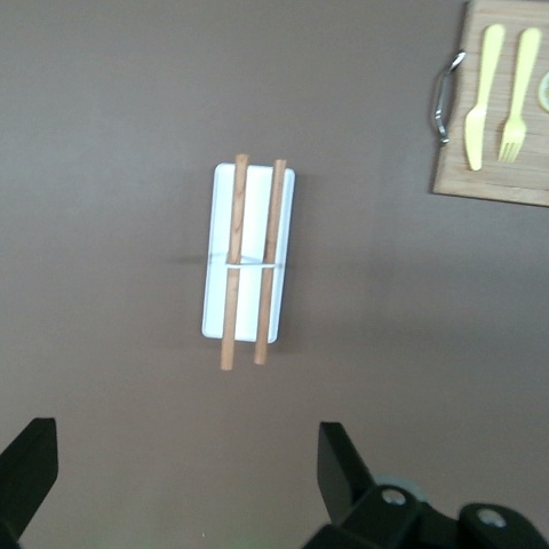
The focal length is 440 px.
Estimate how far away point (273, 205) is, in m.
0.505
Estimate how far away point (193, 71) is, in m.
0.583
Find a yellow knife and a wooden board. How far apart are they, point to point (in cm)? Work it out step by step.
Yellow knife: pixel (493, 39), depth: about 54.6 cm
Wooden board: pixel (541, 177), depth: about 57.0 cm
Gap in the image plane: about 18.4 cm
Depth gap = 57.0 - 54.6 = 2.4 cm
Straight-line distance = sqrt(gap in the image plane^2 + depth gap^2) = sqrt(18.4^2 + 2.4^2) = 18.6 cm
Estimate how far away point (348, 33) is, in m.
0.566
